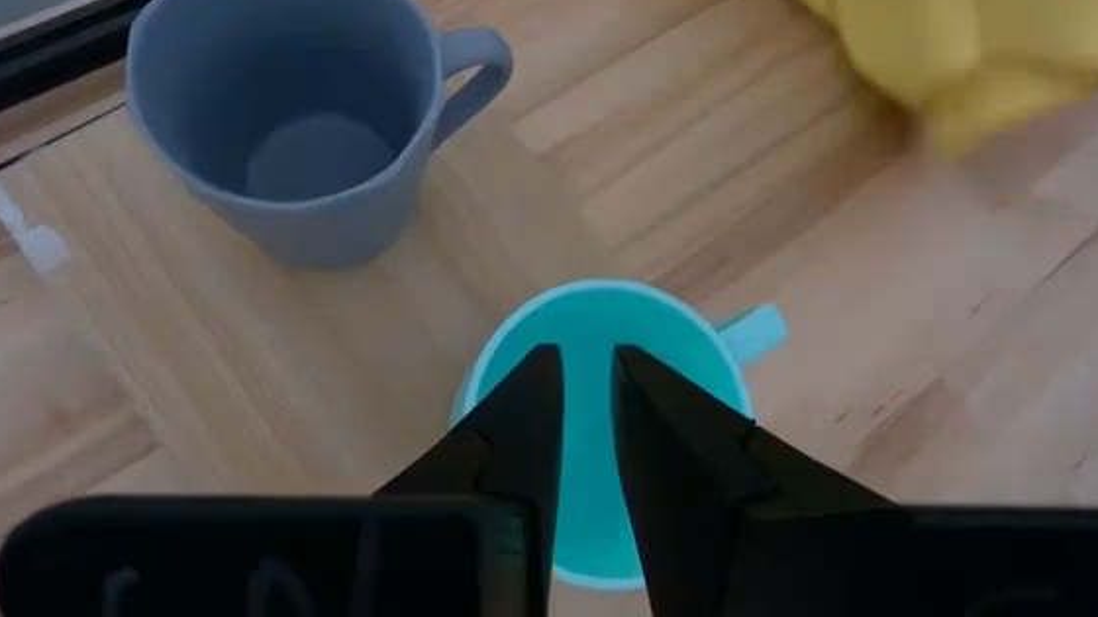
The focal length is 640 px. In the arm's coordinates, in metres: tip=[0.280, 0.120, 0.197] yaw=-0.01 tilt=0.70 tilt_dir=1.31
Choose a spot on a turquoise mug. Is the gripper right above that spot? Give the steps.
Turquoise mug: at (593, 314)
Where the gripper would land: (463, 447)
Error right in the image ≈ 0.027 m
Error up in the image ≈ 0.035 m
Image right, in the arm's axes = (cos(yaw), sin(yaw)) = (cos(-0.01), sin(-0.01)) = (1.000, -0.010)
Image up, in the arm's axes = (-sin(yaw), cos(yaw)) = (0.010, 1.000)
Move = error right × image right + error up × image up = 0.027 × (1.000, -0.010) + 0.035 × (0.010, 1.000) = (0.027, 0.035) m
Goal = tip + move = (0.280, 0.120) + (0.027, 0.035) = (0.307, 0.155) m
Distance to move = √(0.027² + 0.035²) = 0.044 m
Lined up (within 0.02 m)? 0.044 ≥ 0.02, so no
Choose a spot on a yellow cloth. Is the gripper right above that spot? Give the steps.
Yellow cloth: at (971, 0)
Where the gripper would land: (463, 447)
Error right in the image ≈ 0.251 m
Error up in the image ≈ 0.226 m
Image right, in the arm's axes = (cos(yaw), sin(yaw)) = (cos(-0.01), sin(-0.01)) = (1.000, -0.010)
Image up, in the arm's axes = (-sin(yaw), cos(yaw)) = (0.010, 1.000)
Move = error right × image right + error up × image up = 0.251 × (1.000, -0.010) + 0.226 × (0.010, 1.000) = (0.253, 0.223) m
Goal = tip + move = (0.280, 0.120) + (0.253, 0.223) = (0.533, 0.343) m
Distance to move = √(0.253² + 0.223²) = 0.337 m
Lined up (within 0.02 m)? 0.337 ≥ 0.02, so no
